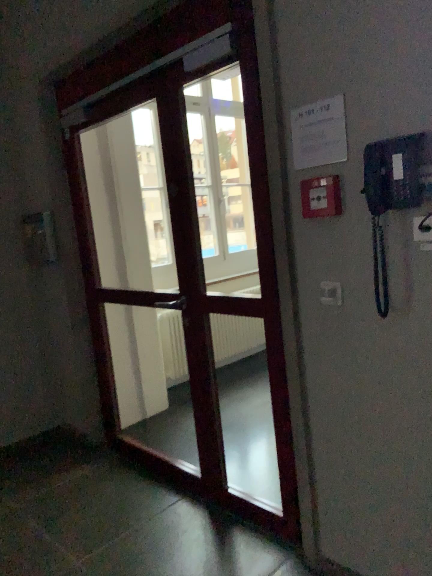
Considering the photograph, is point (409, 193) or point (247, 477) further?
point (247, 477)

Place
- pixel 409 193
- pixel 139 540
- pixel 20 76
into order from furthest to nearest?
pixel 20 76 → pixel 139 540 → pixel 409 193

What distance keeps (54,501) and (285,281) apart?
1.86 m

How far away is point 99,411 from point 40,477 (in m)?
0.54

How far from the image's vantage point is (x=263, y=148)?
1.87m

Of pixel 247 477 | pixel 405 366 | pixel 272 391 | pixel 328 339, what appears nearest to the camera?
pixel 405 366

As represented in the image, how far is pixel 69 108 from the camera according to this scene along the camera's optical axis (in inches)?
112

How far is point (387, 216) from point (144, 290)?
8.08 feet

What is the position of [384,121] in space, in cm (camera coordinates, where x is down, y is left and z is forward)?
(-49, -52, 147)

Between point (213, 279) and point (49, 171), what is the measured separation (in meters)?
1.99

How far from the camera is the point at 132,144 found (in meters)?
3.69

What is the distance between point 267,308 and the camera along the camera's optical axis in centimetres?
194

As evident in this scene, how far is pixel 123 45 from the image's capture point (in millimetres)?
2416

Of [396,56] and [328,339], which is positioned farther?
[328,339]

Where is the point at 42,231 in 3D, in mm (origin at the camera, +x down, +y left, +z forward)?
(-345, 1190, 3320)

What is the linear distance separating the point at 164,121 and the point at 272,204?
0.80 m

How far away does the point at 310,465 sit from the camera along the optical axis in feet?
6.34

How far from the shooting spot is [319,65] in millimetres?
1593

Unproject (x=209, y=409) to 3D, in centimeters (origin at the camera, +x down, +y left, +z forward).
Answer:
(62, 3, 233)

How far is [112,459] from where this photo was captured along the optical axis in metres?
3.06

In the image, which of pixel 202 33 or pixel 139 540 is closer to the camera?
pixel 202 33

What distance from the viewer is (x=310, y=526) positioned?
6.52 feet

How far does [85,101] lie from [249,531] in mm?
2414
